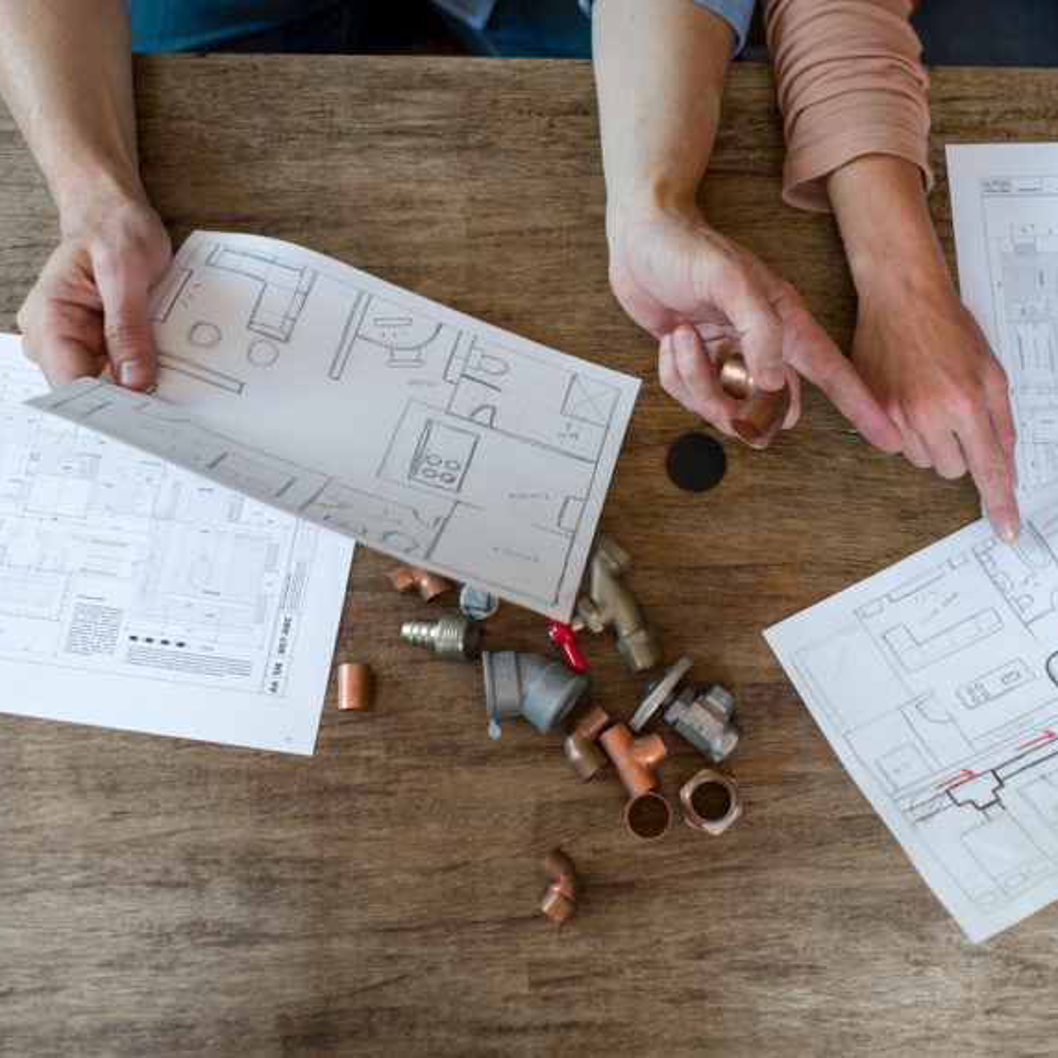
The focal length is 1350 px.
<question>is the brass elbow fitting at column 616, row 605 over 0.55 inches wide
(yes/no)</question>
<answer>yes</answer>
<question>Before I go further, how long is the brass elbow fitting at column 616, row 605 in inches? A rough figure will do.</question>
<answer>3 inches</answer>
